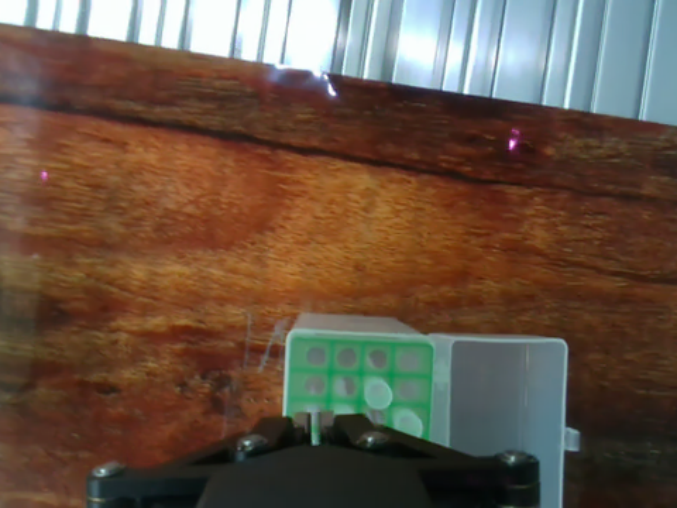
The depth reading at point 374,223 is 50 cm.
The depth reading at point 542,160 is 51 cm.
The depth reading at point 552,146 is 51 cm.
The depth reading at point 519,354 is 45 cm.
